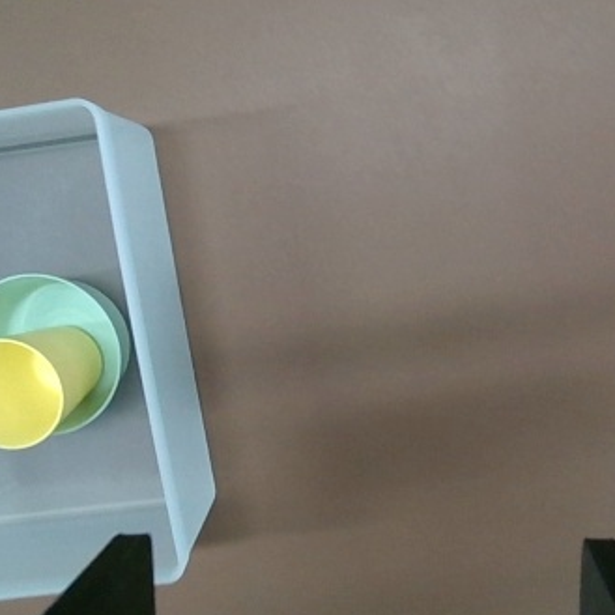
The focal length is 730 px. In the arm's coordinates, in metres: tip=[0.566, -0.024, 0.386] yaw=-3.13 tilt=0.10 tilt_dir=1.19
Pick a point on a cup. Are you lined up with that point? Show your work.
Cup: at (19, 384)
Going straight down, the gripper lands at: (423, 264)
Error right in the image ≈ -0.270 m
Error up in the image ≈ -0.063 m
Image right, in the arm's axes = (cos(yaw), sin(yaw)) = (cos(-3.13), sin(-3.13)) = (-1.000, -0.012)
Image up, in the arm's axes = (-sin(yaw), cos(yaw)) = (0.012, -1.000)
Move = error right * image right + error up * image up = -0.270 * (-1.000, -0.012) + (-0.063) * (0.012, -1.000) = (0.269, 0.066) m
Goal = tip + move = (0.566, -0.024) + (0.269, 0.066) = (0.835, 0.042) m
Length of the move = sqrt(0.269^2 + 0.066^2) = 0.277 m
Lined up (within 0.02 m)? 0.277 >= 0.02, so no
